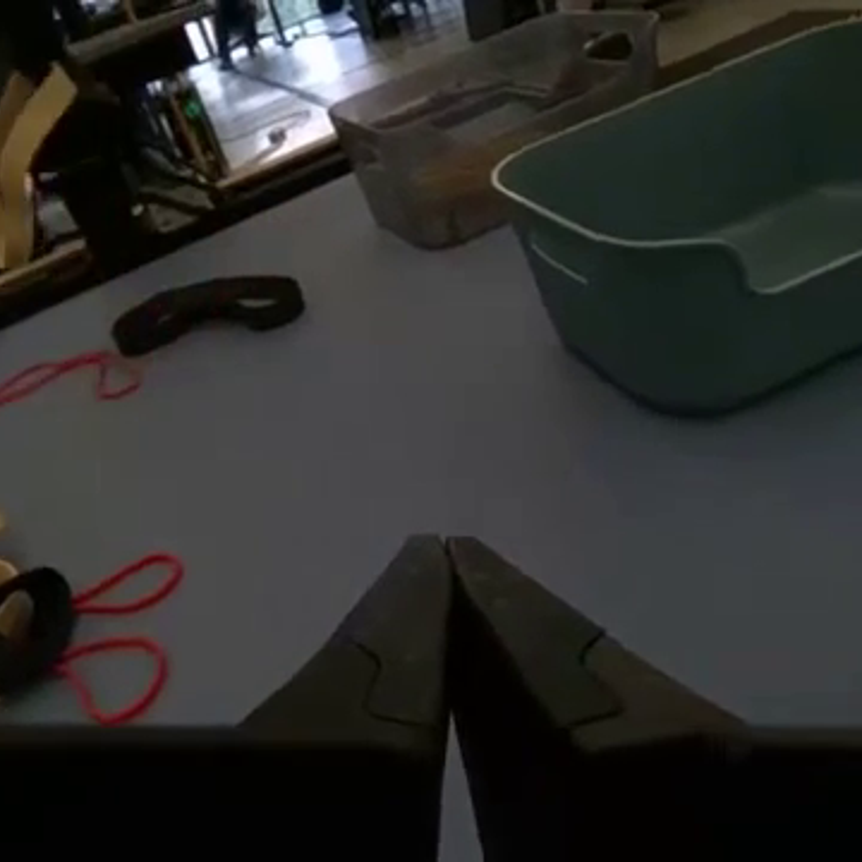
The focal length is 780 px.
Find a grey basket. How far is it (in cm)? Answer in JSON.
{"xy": [504, 73], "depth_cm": 65.8}
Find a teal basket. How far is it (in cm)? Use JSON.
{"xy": [769, 214], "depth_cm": 38.7}
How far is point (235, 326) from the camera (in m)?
0.497
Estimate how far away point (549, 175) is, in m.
0.354
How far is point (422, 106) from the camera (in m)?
0.655
